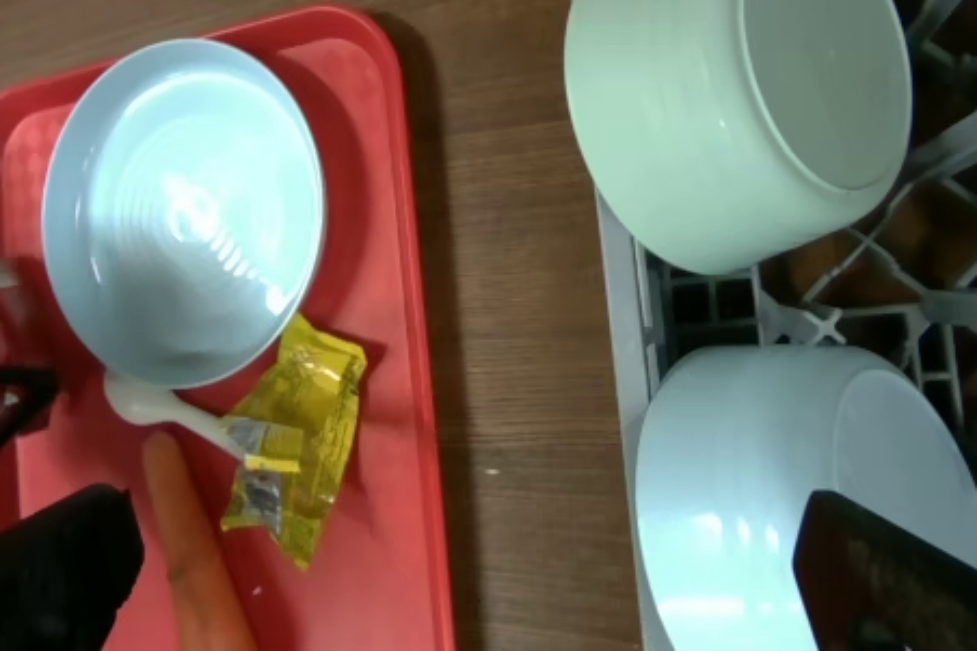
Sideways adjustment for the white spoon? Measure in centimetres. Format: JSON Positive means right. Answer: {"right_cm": -17.3}
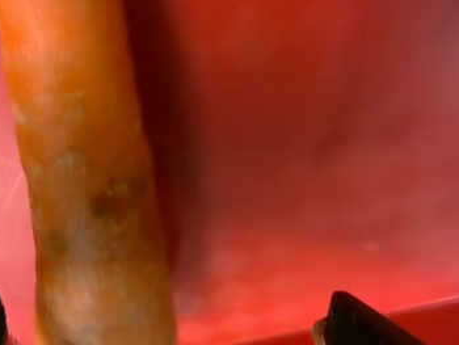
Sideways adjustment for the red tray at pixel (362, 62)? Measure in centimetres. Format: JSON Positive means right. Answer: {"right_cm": 4.6}
